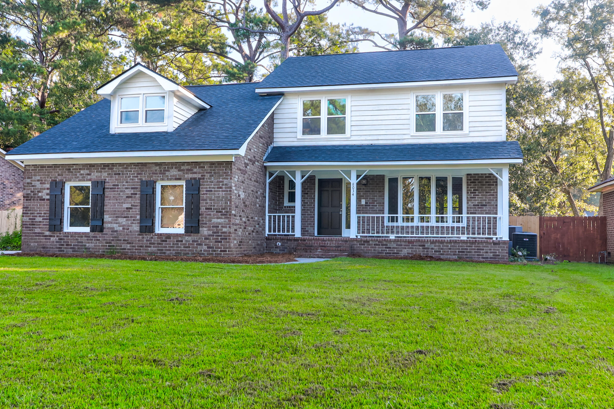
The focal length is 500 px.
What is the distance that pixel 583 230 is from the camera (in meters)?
17.7

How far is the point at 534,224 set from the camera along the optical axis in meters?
18.1

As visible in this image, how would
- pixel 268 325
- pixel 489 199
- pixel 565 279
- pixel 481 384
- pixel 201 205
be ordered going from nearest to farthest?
pixel 481 384 < pixel 268 325 < pixel 565 279 < pixel 201 205 < pixel 489 199

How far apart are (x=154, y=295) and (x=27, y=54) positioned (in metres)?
26.3

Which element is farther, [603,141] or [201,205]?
[603,141]

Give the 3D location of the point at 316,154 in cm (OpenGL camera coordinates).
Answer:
(28, 158, -1584)

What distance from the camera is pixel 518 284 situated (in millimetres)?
8736

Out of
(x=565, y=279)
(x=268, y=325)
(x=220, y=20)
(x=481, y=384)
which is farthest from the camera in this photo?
(x=220, y=20)

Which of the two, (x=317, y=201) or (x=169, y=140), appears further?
(x=317, y=201)

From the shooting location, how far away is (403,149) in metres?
15.7

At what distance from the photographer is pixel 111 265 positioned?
34.3 feet

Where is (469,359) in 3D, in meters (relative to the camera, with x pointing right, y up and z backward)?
(1.26, -1.21, -3.97)

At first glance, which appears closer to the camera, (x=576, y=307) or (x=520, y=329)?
(x=520, y=329)

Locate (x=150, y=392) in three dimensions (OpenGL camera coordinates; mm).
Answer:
(-989, -1190, -3142)

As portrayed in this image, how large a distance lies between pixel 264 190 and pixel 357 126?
3804 mm

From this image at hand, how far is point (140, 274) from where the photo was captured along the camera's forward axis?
8.98 metres

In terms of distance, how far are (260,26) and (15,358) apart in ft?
82.2

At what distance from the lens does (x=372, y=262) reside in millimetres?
12676

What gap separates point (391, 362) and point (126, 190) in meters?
11.8

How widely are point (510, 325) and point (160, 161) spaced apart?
35.4 ft

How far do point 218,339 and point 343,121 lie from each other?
13.2 meters

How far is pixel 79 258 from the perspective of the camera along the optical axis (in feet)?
40.3

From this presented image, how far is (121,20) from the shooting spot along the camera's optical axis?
2791cm
